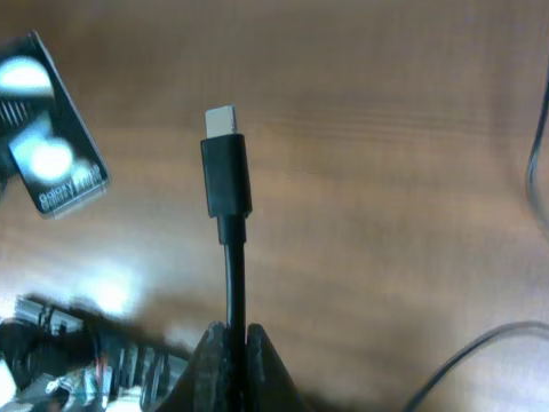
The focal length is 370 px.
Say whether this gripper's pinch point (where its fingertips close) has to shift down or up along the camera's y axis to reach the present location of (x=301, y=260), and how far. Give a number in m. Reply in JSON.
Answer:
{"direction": "down", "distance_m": 0.033}

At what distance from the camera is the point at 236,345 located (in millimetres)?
86

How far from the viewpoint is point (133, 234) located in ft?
1.871

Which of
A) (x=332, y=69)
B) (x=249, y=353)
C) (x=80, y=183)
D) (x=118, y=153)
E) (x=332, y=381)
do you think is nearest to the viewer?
(x=249, y=353)

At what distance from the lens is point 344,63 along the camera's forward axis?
474 millimetres

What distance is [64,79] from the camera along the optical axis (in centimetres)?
67.5

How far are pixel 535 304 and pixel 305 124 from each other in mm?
310

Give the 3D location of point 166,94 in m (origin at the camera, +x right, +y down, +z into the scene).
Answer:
(-0.173, -0.178, 0.578)

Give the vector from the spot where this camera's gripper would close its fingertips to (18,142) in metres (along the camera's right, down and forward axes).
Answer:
(-0.220, -0.092, 0.217)

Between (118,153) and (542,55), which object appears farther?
(118,153)

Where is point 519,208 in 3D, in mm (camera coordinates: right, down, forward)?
(244, 3, 391)

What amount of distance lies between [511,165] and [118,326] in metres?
0.561

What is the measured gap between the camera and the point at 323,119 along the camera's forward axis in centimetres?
47.7

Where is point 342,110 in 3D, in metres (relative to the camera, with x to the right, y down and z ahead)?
(0.083, -0.118, 0.469)

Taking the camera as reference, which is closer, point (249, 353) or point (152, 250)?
point (249, 353)

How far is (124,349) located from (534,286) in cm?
50.6

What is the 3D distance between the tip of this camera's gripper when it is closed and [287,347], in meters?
0.392

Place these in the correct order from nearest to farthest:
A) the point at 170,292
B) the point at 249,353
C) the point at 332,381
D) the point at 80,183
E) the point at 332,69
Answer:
the point at 249,353
the point at 80,183
the point at 332,381
the point at 332,69
the point at 170,292

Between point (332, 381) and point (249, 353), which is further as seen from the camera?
point (332, 381)

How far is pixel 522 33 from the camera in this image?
1.340ft

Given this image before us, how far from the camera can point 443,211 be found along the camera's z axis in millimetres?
416

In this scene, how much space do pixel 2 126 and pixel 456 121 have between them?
450 millimetres

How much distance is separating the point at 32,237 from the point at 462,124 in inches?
28.20

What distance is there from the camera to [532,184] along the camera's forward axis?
389 mm

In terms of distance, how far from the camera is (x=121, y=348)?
1.715ft

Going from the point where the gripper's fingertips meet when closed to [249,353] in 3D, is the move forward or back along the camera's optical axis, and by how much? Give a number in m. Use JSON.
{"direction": "back", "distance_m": 0.019}

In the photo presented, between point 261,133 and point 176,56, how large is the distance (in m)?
0.208
